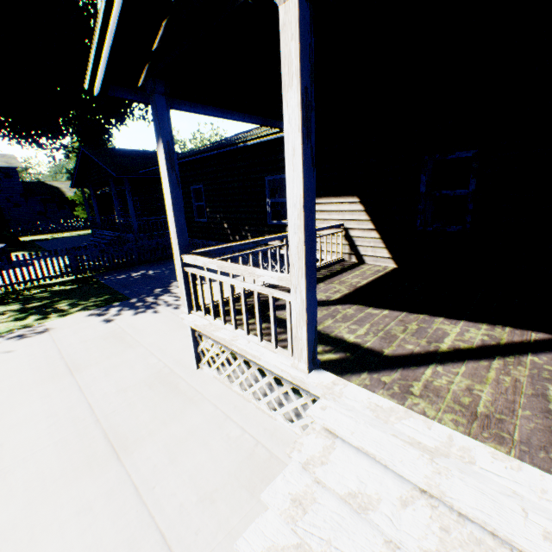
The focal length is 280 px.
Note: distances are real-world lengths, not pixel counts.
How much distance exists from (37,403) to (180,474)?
294 centimetres

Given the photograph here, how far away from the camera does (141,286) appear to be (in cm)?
1002

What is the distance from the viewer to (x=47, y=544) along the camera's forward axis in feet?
8.12

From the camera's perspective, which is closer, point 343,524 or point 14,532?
point 343,524

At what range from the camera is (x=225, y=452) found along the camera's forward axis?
3.28 metres

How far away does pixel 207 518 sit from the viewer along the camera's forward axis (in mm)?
2607

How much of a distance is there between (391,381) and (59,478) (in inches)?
149

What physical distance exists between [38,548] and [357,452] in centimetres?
295

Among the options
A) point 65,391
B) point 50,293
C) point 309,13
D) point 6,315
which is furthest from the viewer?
point 50,293

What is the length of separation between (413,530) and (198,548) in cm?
182

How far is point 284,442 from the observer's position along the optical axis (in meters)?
3.36

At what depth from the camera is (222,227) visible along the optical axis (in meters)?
11.8

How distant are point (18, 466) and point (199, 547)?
2.52 metres

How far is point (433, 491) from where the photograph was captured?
5.95ft

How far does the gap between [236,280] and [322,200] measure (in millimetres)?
5395

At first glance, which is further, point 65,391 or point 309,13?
point 65,391

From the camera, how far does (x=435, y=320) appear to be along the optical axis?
411 centimetres

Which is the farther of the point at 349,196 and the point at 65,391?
the point at 349,196

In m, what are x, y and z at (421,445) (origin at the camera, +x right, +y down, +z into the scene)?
(1.09, 1.27, 2.07)

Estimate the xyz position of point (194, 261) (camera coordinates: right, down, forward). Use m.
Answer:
(-1.23, -0.22, 4.17)

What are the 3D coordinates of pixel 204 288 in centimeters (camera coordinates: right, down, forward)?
(-243, 43, 942)

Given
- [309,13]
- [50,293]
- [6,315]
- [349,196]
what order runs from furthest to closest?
[50,293] → [6,315] → [349,196] → [309,13]

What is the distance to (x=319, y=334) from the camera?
12.8 ft
